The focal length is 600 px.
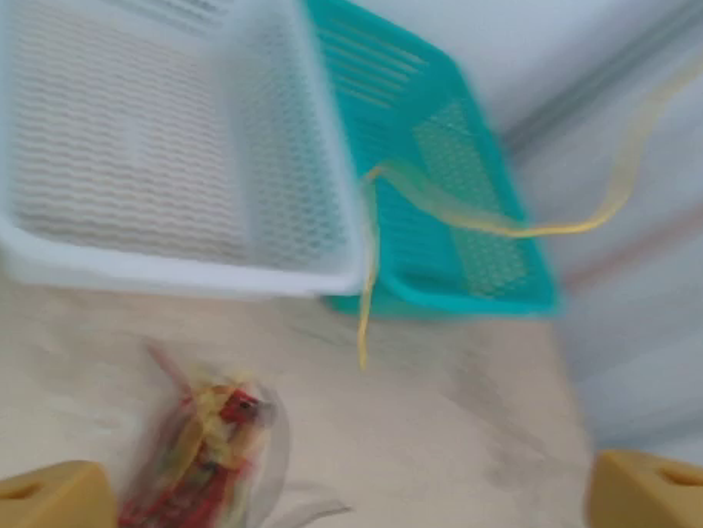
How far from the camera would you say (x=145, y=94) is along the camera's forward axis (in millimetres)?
517

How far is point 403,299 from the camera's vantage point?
459mm

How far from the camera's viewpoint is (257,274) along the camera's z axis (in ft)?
1.221

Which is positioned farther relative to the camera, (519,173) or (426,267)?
(519,173)

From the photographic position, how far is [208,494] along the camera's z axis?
0.358 m

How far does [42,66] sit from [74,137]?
2.61 inches

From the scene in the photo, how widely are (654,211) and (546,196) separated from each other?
158mm

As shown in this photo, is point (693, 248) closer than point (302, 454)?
No

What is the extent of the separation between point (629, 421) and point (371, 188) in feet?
1.478

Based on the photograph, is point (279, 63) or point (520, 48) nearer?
point (279, 63)

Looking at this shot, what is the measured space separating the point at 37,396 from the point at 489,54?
753mm

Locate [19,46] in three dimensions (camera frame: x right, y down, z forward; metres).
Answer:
(-0.257, -0.168, 0.453)

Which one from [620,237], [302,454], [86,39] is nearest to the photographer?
[302,454]

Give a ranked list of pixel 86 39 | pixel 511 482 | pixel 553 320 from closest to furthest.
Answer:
pixel 86 39 < pixel 511 482 < pixel 553 320

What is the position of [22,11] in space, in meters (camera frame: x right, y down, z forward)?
(-0.265, -0.203, 0.470)

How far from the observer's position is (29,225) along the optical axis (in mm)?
395

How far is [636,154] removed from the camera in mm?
807

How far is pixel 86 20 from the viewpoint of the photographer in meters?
0.512

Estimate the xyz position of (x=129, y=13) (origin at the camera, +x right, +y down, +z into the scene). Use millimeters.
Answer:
(-202, -229, 538)

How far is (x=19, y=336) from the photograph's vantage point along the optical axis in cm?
36.5

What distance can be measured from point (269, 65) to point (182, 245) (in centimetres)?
19.2

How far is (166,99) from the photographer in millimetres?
530

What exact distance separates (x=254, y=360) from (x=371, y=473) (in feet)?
0.445
